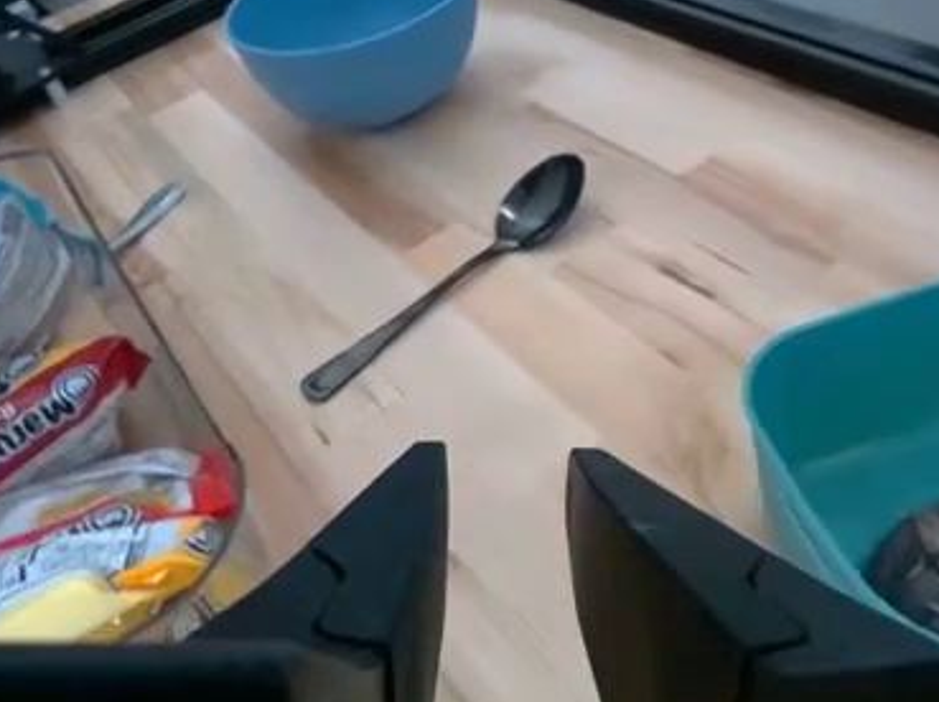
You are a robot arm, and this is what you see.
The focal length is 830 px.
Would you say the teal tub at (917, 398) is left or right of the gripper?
right

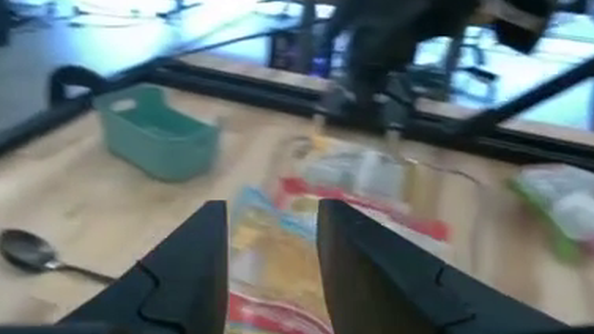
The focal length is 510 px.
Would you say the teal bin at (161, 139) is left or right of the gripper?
left

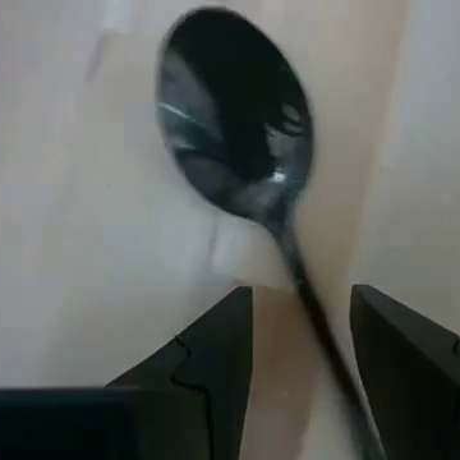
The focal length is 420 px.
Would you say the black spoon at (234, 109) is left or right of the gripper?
left

